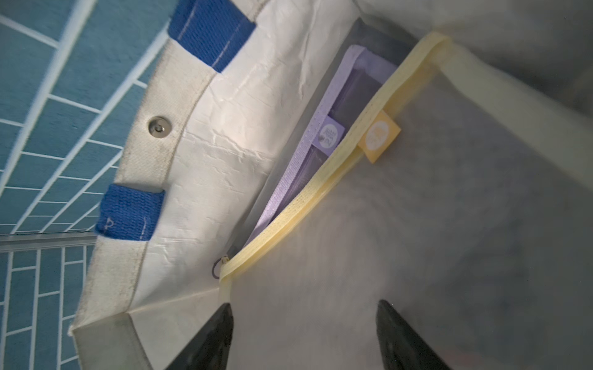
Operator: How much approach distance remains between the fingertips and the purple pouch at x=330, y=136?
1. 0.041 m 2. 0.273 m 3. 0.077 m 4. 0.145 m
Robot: 3
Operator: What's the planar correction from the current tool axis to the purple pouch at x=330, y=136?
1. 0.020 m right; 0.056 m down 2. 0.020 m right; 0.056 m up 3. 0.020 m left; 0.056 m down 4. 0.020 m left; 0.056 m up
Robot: 2
